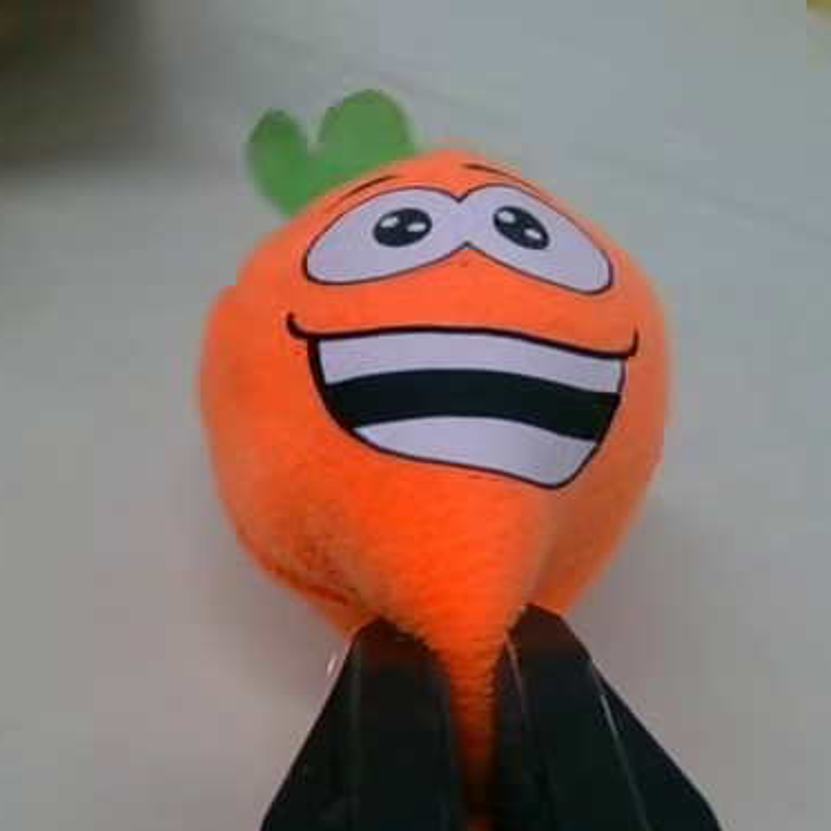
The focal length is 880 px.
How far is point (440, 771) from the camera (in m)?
0.067
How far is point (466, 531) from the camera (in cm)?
8.6
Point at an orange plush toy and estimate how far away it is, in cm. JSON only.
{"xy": [435, 362], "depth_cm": 9.6}
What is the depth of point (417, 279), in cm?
10.4
